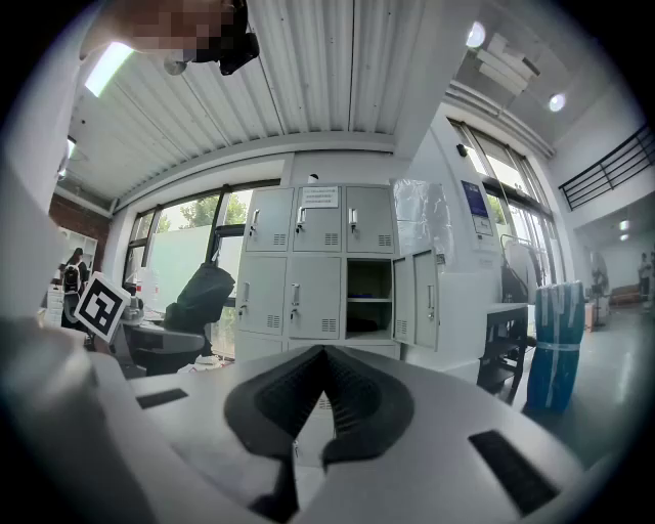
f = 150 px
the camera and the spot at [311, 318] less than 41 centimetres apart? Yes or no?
no
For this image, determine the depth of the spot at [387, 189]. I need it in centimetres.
Somewhere near 86.2 centimetres.
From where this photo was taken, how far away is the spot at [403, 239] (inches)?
Depth: 33.4 inches.
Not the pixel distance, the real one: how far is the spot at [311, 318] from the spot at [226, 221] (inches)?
Straight line: 71.5 inches.
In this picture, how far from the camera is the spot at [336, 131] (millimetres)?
Around 1428 millimetres.
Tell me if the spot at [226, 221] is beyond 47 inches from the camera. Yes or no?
yes
